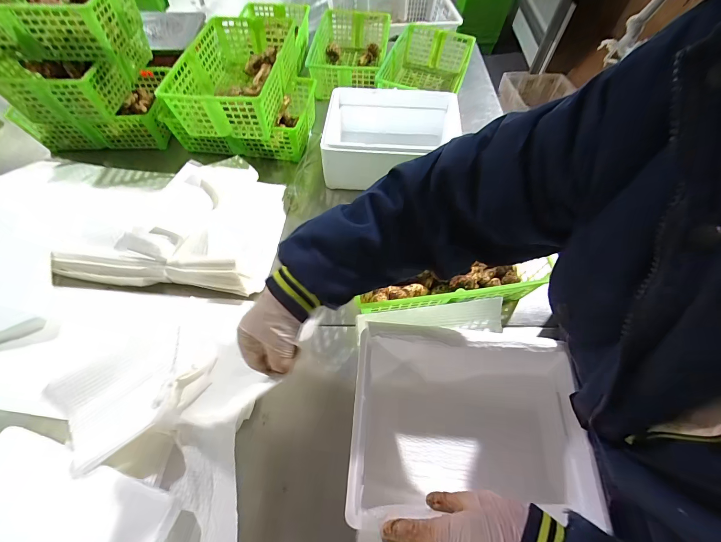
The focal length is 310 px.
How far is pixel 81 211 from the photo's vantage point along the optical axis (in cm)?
59.5

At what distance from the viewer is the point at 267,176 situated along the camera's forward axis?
2.582 ft

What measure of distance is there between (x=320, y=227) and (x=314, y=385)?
11.87 inches

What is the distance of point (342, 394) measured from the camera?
1.727 ft

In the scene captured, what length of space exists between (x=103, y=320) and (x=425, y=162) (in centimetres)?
56.4

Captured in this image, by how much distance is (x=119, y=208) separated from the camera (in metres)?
0.597

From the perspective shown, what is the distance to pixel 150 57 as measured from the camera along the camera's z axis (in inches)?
31.43

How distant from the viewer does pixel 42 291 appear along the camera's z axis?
1.765 feet

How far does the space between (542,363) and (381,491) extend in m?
0.286

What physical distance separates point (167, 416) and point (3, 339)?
30.3cm

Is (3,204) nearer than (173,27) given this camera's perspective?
Yes

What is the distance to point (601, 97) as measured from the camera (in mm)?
195

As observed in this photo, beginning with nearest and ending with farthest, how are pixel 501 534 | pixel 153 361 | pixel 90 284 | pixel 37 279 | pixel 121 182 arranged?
1. pixel 501 534
2. pixel 153 361
3. pixel 37 279
4. pixel 90 284
5. pixel 121 182

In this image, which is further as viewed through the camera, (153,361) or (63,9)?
(63,9)

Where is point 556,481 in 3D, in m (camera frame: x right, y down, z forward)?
(0.270, 0.290, 0.433)

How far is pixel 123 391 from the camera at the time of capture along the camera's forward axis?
46.8 centimetres

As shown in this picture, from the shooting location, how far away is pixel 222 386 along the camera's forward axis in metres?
0.432

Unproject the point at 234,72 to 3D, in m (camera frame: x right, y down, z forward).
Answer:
(-0.306, -0.480, 0.762)

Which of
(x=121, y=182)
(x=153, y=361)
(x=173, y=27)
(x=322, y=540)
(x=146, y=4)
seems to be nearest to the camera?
(x=322, y=540)

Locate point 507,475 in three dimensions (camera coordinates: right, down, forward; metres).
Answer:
(0.210, 0.291, 0.448)

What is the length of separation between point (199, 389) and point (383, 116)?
0.695 m

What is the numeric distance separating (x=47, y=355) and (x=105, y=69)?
1.863 ft

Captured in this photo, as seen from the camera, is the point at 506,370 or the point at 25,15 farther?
the point at 25,15
